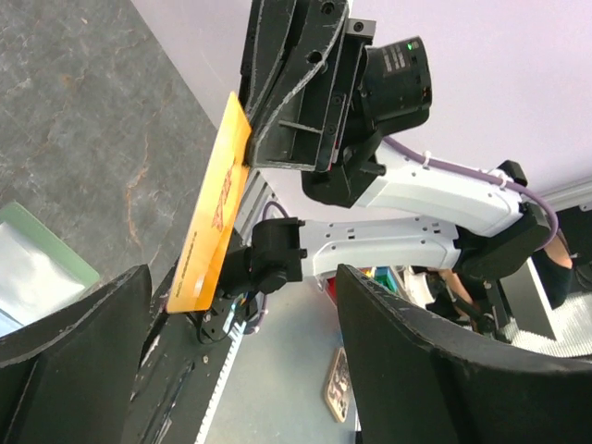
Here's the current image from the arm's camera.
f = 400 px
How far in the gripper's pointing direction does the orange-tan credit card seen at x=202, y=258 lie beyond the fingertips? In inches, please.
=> 0.4
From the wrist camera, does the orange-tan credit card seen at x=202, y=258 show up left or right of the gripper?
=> left
